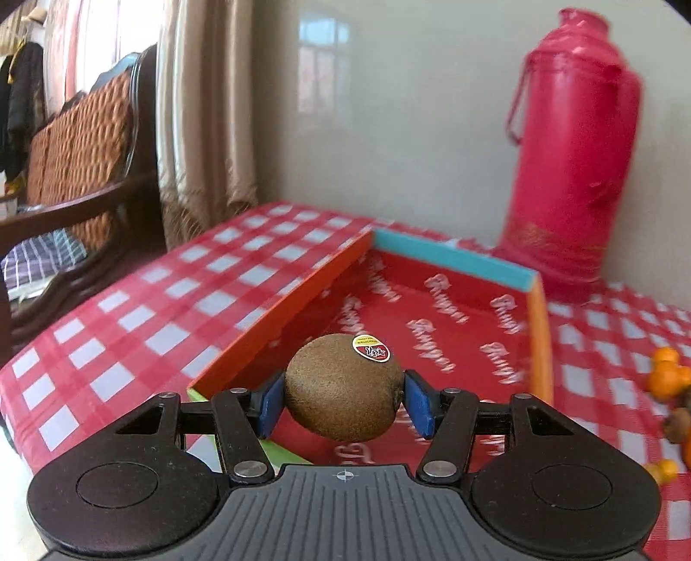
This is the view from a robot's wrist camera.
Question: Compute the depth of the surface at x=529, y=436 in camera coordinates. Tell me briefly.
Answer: Maybe 68 mm.

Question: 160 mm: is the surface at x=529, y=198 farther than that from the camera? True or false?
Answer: True.

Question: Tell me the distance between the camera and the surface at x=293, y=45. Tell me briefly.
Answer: That's 443 mm.

